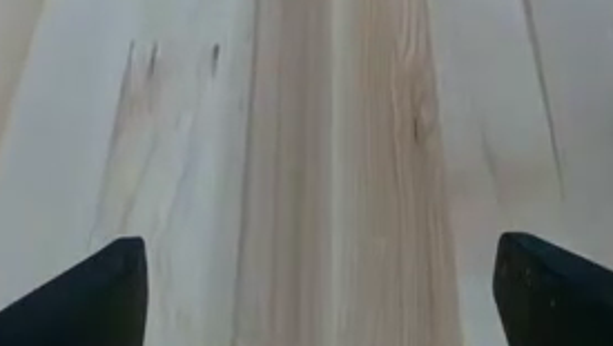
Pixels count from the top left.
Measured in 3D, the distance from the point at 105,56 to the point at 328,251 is 5.1 in.
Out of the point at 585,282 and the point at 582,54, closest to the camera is the point at 585,282.
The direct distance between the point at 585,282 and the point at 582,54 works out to 10.2 in.
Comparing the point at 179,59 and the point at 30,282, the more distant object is the point at 179,59.
